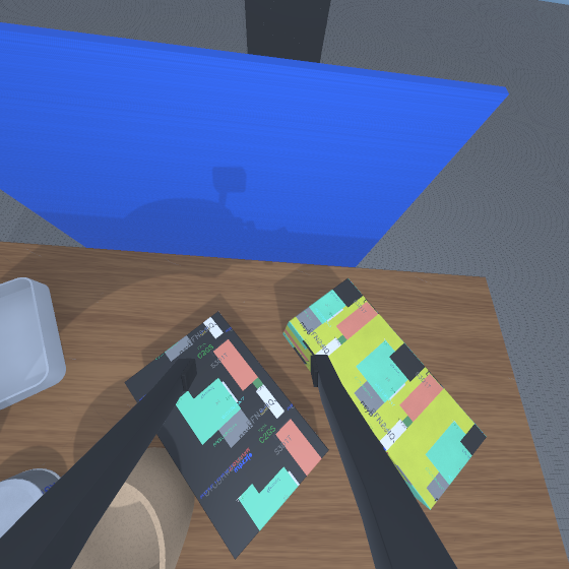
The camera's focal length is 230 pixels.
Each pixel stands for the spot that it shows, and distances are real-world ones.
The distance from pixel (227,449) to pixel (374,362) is 18.0 cm.
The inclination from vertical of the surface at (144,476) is 2°.
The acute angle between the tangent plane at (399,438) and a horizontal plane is 0°.
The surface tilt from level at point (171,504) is 88°.
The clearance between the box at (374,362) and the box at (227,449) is 4.1 cm.
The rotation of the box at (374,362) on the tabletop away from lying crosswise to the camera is 53°.
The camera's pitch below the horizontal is 69°.
